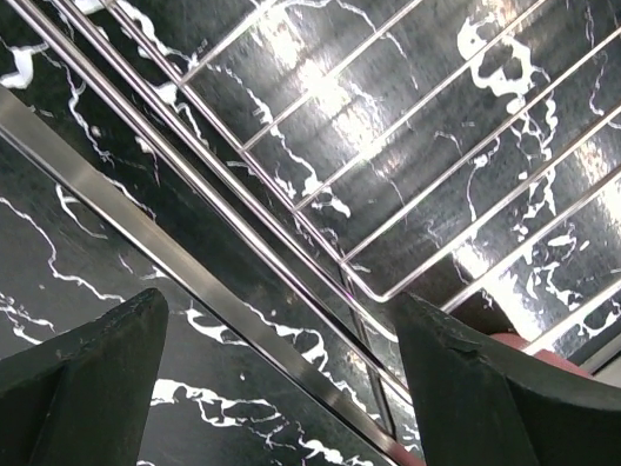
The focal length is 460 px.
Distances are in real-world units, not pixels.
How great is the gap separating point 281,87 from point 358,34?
36mm

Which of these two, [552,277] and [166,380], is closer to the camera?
[166,380]

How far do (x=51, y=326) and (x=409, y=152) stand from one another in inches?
6.86

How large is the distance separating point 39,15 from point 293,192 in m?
0.111

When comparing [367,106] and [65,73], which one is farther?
[367,106]

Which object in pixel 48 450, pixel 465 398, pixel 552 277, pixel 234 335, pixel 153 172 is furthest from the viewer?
pixel 552 277

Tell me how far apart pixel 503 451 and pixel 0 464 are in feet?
0.259

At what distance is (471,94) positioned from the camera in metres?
0.201

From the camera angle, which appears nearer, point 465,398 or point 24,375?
point 24,375

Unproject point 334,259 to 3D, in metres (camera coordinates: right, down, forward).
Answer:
(0.011, 0.012, 0.215)

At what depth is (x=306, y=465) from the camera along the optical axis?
263 millimetres

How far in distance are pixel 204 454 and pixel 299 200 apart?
149 mm

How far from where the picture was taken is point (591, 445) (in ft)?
0.189

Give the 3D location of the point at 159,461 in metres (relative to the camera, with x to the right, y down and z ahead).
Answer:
(-0.080, 0.121, 0.235)

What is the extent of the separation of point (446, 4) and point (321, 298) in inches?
5.36

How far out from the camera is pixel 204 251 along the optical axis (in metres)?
0.197

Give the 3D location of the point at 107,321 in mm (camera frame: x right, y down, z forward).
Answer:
(-50, 22, 110)

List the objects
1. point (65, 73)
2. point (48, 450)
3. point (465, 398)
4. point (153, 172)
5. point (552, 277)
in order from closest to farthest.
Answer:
point (48, 450) < point (465, 398) < point (65, 73) < point (153, 172) < point (552, 277)

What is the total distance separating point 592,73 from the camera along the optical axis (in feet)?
0.695

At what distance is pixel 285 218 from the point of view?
20.1cm

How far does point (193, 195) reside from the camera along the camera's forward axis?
7.37 inches

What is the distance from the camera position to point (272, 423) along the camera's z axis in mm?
244

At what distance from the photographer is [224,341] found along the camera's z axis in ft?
0.713
